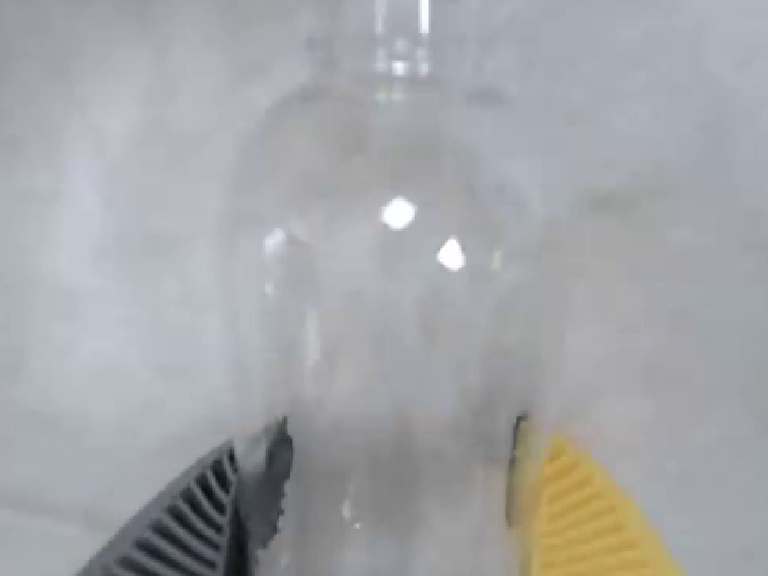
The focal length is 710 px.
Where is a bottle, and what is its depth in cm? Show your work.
Location: (408, 184)
Endpoints: (231, 334), (535, 334)
Size in the image = 535 - 231 = 304 px
Real size: about 5.7 cm
Distance from the camera = focal length * real size / size in the image = 710 * 5.7 / 304 = 13.3 cm
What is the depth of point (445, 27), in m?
0.096
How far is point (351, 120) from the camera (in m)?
0.117
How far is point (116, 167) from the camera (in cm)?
10.3
